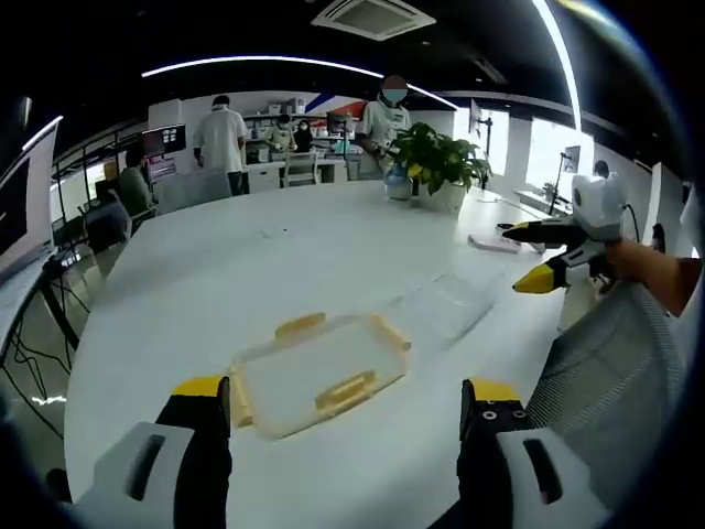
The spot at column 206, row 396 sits 0.08 m from the camera.
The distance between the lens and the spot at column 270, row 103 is 4.43 m.
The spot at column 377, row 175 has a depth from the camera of 1.57 m.
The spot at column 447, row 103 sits 4.61 m from the camera.
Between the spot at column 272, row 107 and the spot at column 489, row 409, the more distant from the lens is the spot at column 272, row 107.
